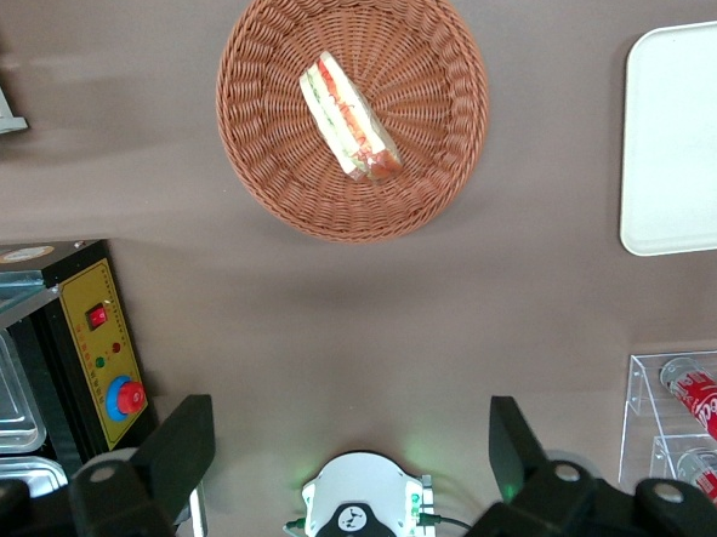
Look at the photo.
Would a straight-line move of 33 inches from the gripper's fingertips be enough to reach the sandwich at [348, 116]?
yes
gripper needs to avoid the basket at [266, 173] — move left or right?
right
gripper needs to back off from the basket at [266, 173] — up or down in the frame?
down
